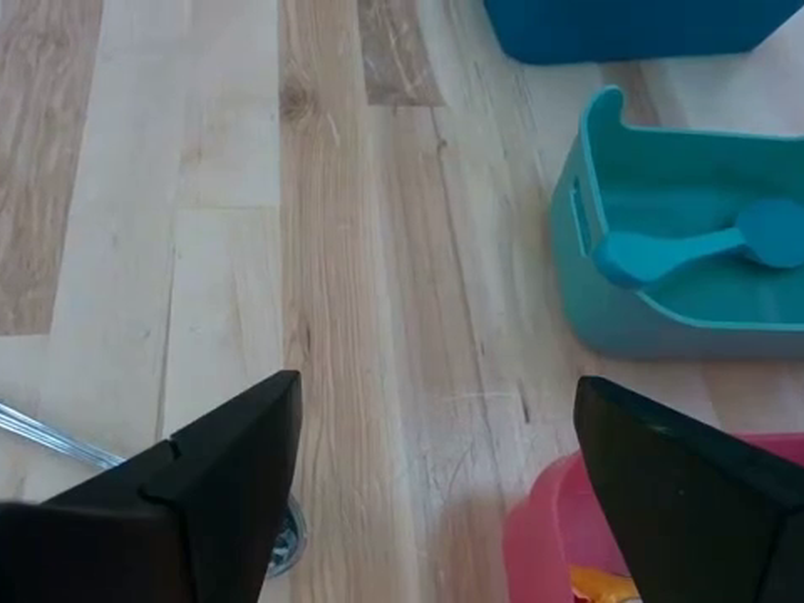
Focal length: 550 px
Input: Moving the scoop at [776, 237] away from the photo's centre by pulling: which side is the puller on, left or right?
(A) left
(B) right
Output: B
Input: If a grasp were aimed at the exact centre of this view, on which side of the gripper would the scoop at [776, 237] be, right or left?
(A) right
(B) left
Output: A
